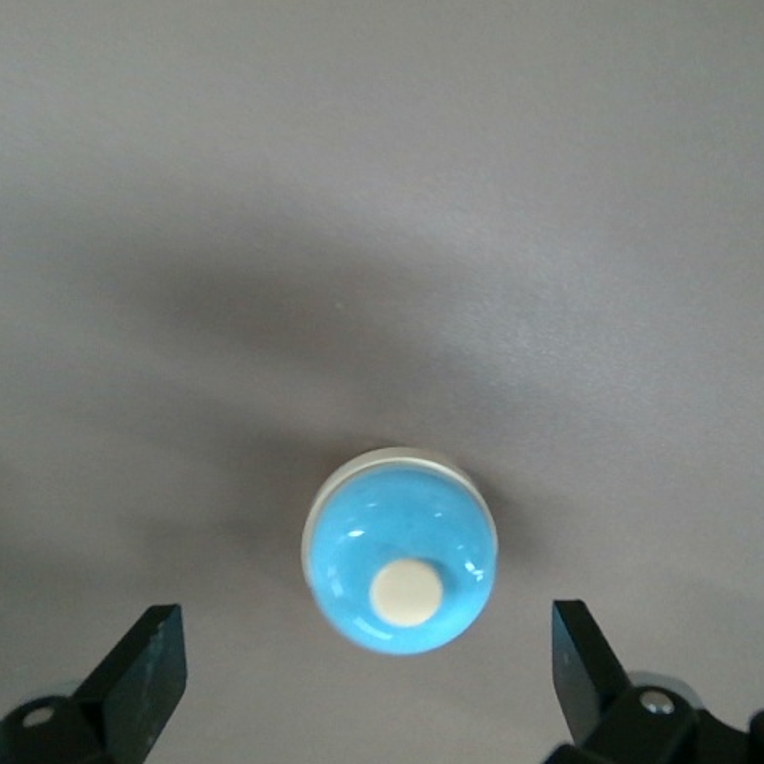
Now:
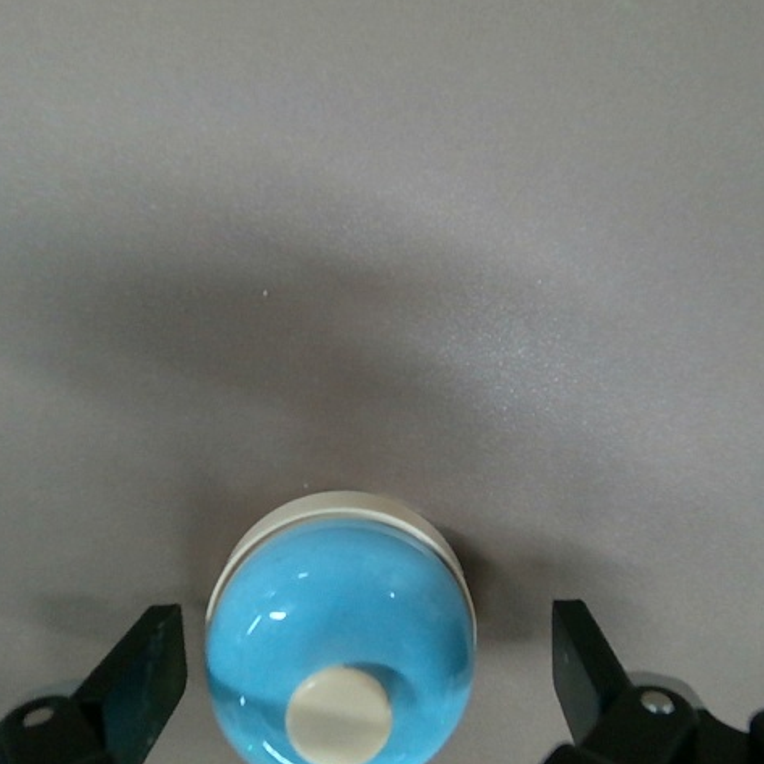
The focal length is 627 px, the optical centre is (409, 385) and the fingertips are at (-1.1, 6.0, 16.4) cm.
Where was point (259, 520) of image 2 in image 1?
[332, 469]
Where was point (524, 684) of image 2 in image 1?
[532, 589]
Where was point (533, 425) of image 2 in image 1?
[535, 396]
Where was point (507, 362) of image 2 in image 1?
[515, 350]
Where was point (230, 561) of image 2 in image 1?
[318, 498]
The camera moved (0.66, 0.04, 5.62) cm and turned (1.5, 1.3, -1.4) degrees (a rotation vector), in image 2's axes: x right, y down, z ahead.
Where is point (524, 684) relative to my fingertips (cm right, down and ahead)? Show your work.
Match in image 1: (532, 589)
Lens distortion: small
Corrected for the turn = (532, 589) rotated by (-1.5, -1.3, 1.4) degrees = (513, 609)
Shift in y = 609 - 684 = -75 px
Pixels from centre = 609 - 385 = 224 px
Depth = (focal length × move down - pixels from centre × move ahead) / shift = (627 × 0.04 - 224 × 5.62) / (-75) = (25.08 - 1258.88) / (-75) = -1233.8 / (-75) = 16.5 cm
Right of the camera = (x - centre x) × depth / focal length = (524 - 409) × 16.5 / 627 = 3.0 cm
Down from the camera = (y - centre y) × depth / focal length = (684 - 385) × 16.5 / 627 = 7.9 cm
From the fingertips = (right, down, depth) - fingertips = (3.0, 7.9, 16.5) - (-1.1, 6.0, 16.4) = (4.1, 1.9, 0.1) cm
If I closed now, would that point be between the fingertips? no
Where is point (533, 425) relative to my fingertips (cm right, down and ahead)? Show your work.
Match in image 1: (535, 396)
Lens distortion: small
Corrected for the turn = (535, 396) rotated by (-1.5, -1.3, 1.4) degrees = (520, 415)
Shift in x = 520 - 533 = -13 px
Pixels from centre = 520 - 409 = 111 px
Depth = (focal length × move right - pixels from centre × move ahead) / shift = (627 × 0.66 - 111 × 5.62) / (-13) = (413.82 - 623.82) / (-13) = -210 / (-13) = 16.2 cm
Right of the camera = (x - centre x) × depth / focal length = (533 - 409) × 16.2 / 627 = 3.2 cm
Down from the camera = (y - centre y) × depth / focal length = (425 - 385) × 16.2 / 627 = 1.0 cm
From the fingertips = (right, down, depth) - fingertips = (3.2, 1.0, 16.2) - (-1.1, 6.0, 16.4) = (4.3, -5.0, -0.2) cm
If I closed now, would that point be between the fingertips? no
